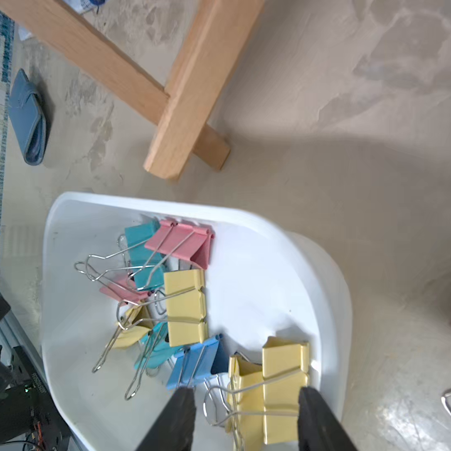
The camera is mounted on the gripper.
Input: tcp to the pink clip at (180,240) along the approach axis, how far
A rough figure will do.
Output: 113 millimetres
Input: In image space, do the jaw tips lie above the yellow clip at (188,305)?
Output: No
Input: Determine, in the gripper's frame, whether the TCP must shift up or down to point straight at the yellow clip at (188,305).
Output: Down
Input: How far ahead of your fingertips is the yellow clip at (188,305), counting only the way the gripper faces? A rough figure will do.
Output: 100 millimetres
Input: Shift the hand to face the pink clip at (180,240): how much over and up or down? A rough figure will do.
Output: 47 millimetres to the left, 5 millimetres up
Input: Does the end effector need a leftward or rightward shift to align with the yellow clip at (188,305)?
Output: Left
